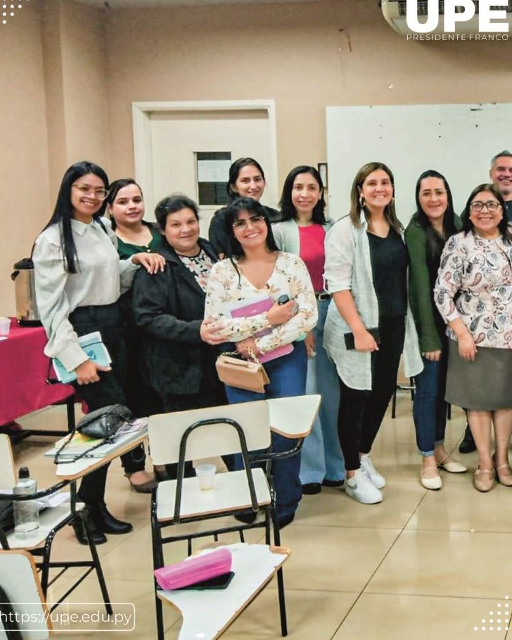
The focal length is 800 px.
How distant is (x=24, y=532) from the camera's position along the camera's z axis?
2.42 metres

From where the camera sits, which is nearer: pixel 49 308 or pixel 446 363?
pixel 49 308

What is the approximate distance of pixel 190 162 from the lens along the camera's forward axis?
6004 mm

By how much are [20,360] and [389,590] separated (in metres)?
2.35

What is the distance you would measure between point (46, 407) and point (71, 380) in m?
2.56

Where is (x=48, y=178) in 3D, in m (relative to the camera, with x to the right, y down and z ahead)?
(-1.45, -0.99, 5.57)

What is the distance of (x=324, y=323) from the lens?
12.2ft

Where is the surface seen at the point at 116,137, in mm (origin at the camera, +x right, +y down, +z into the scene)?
(-1053, -1376, 5988)

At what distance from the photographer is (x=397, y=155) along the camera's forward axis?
5.61m

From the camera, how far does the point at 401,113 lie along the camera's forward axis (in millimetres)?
5564

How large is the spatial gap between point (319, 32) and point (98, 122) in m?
1.73

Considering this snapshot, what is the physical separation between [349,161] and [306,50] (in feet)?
2.76

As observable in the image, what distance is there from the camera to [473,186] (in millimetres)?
5563

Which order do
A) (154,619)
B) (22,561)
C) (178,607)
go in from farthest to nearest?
(154,619), (178,607), (22,561)

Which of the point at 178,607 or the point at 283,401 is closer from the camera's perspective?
the point at 178,607

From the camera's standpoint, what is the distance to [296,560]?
10.0ft

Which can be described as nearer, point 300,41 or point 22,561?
point 22,561

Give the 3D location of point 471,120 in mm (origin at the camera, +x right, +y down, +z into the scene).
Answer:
(1493, -1381, 5513)

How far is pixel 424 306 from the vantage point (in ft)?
11.8

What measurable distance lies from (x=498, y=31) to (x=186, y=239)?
319 centimetres

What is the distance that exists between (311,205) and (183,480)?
5.20ft

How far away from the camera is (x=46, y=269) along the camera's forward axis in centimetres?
305

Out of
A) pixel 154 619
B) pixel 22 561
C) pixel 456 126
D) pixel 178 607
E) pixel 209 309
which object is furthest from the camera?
pixel 456 126
